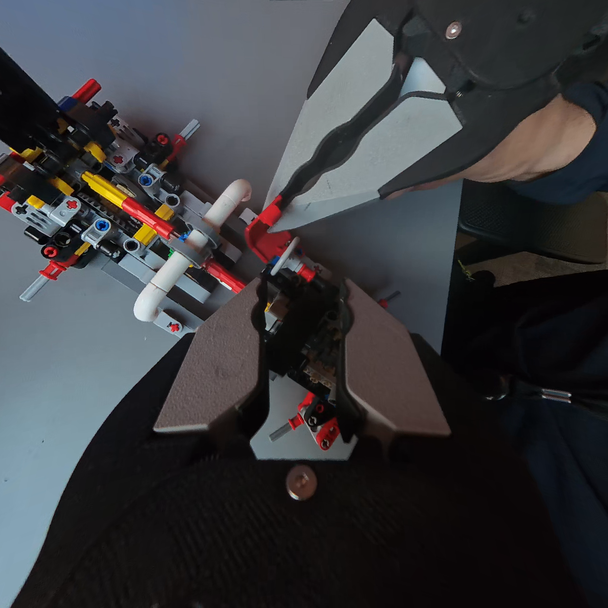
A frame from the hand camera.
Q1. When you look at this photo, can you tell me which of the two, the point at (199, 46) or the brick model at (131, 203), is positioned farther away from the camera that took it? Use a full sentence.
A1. Comparing how far the point at (199, 46) and the brick model at (131, 203) are from the camera, the farther is the point at (199, 46).

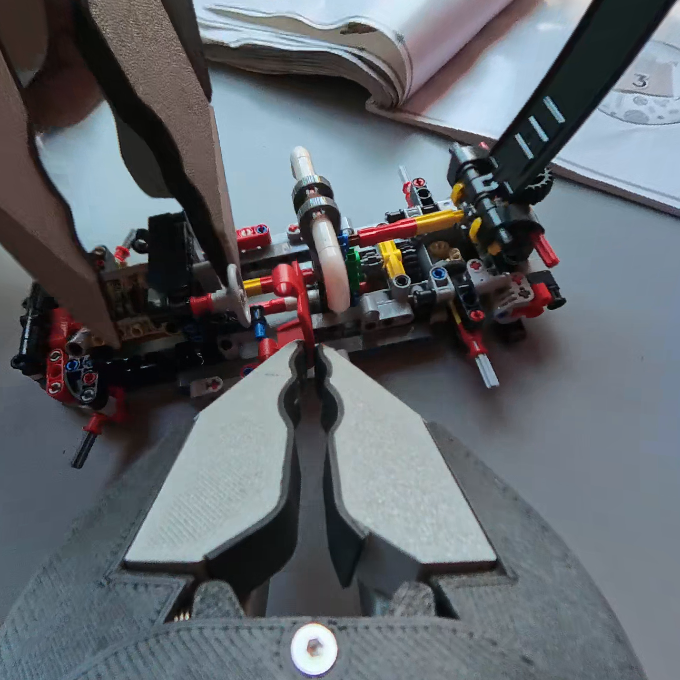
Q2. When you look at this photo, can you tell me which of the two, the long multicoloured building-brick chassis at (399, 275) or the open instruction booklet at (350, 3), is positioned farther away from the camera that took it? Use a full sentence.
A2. Comparing how far the long multicoloured building-brick chassis at (399, 275) and the open instruction booklet at (350, 3) are from the camera, the farther is the open instruction booklet.

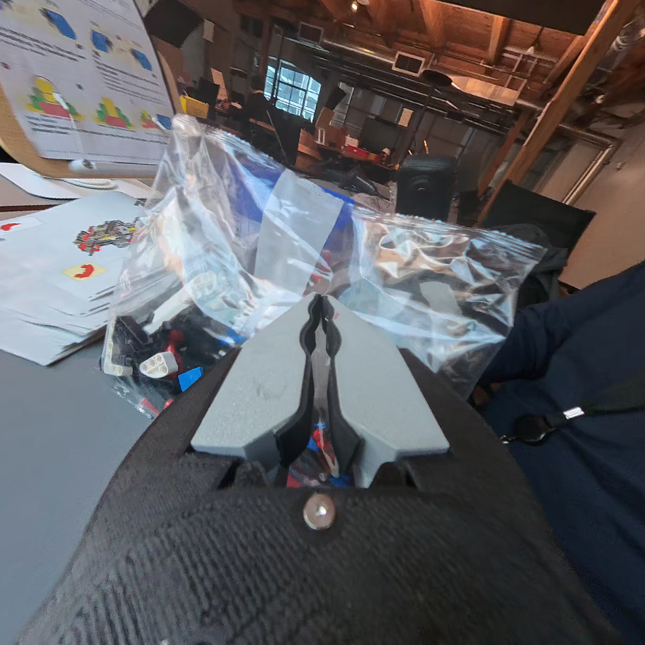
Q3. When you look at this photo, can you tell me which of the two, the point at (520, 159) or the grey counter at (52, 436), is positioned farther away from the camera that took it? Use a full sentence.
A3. Comparing how far the point at (520, 159) and the grey counter at (52, 436) are from the camera, the farther is the point at (520, 159).

